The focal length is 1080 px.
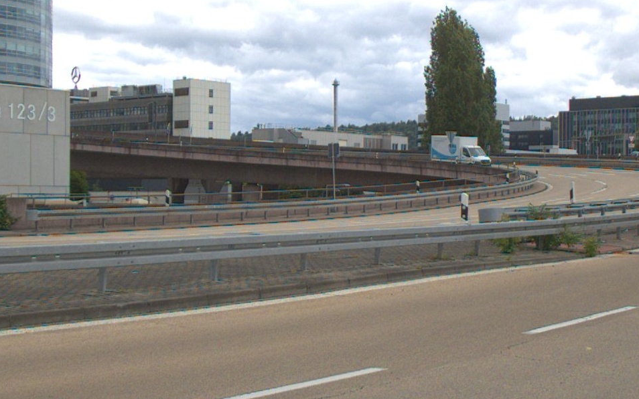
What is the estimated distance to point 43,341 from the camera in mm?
10559

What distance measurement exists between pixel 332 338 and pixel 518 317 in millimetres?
2852

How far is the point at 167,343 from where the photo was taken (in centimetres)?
1067

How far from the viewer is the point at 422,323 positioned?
40.7ft

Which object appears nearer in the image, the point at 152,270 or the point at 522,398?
the point at 522,398

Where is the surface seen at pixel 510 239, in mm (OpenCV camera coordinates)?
(3965, 793, 22308)

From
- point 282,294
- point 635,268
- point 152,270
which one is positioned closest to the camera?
point 282,294

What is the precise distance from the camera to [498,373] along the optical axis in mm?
9150

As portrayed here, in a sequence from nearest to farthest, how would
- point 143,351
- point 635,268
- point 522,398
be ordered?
point 522,398, point 143,351, point 635,268

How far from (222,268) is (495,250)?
8.46 meters

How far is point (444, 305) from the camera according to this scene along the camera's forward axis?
46.4ft

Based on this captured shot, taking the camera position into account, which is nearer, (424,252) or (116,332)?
(116,332)

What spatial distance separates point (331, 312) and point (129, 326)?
2669 millimetres

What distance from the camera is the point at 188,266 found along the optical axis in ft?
57.3

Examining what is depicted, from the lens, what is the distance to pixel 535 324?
12.3m

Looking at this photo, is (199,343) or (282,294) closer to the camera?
(199,343)

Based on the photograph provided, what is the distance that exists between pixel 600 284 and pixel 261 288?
549 centimetres

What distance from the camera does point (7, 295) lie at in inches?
530

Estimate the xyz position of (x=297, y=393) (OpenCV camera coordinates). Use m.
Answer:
(-0.17, 1.40, 8.19)

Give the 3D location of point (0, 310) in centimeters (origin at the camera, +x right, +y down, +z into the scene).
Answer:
(-349, 116, 1201)

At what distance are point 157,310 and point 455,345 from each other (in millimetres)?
4143

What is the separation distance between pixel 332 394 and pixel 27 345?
348cm

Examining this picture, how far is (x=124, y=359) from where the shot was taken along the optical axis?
962 centimetres
